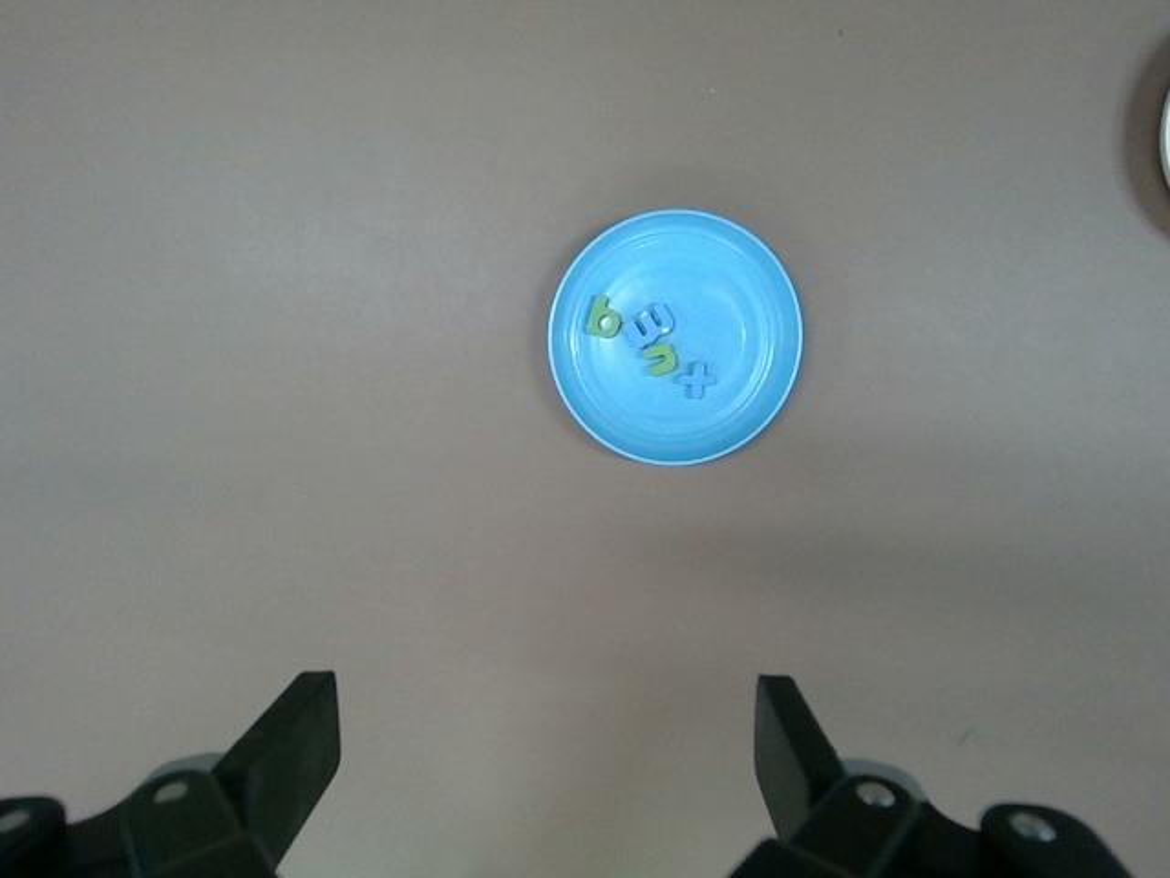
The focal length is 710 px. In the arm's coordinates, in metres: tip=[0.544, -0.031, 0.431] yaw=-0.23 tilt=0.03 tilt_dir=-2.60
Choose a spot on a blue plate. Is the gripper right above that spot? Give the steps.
Blue plate: at (677, 333)
Spot straight below the gripper: (590, 463)
Gap right in the picture ≈ 0.073 m
Gap up in the picture ≈ 0.105 m
Picture right, in the arm's axes = (cos(yaw), sin(yaw)) = (cos(-0.23), sin(-0.23)) = (0.974, -0.228)
Picture up, in the arm's axes = (-sin(yaw), cos(yaw)) = (0.228, 0.974)
Move = gap right × picture right + gap up × picture up = 0.073 × (0.974, -0.228) + 0.105 × (0.228, 0.974) = (0.095, 0.086) m
New position = tip + move = (0.544, -0.031) + (0.095, 0.086) = (0.639, 0.055) m
Length of the move = √(0.095² + 0.086²) = 0.128 m
Lined up (within 0.02 m)? 0.128 ≥ 0.02, so no
